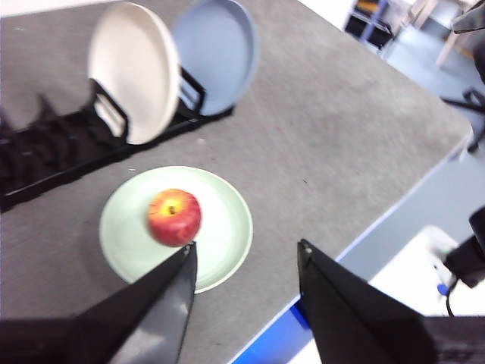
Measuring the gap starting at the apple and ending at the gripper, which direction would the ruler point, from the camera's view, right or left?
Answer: right
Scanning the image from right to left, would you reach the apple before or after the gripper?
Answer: after
